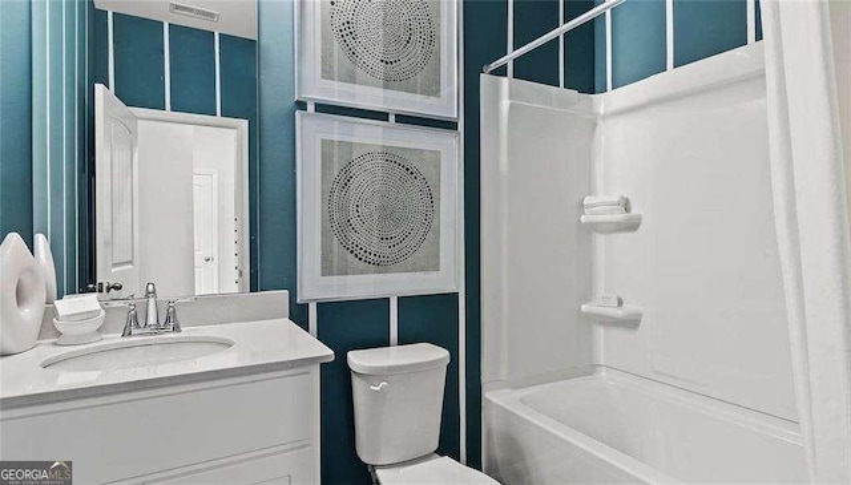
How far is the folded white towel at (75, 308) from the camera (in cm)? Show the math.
Endpoints: (55, 310), (100, 303)
Physical size ≈ 12.1 cm
Size in pixels = sqrt((100 - 55)^2 + (310 - 303)^2) = 46 px
Focal length ≈ 480 px
Depth = focal length * physical size / size in pixels = 480 * 12.1 / 46 = 126.3 cm
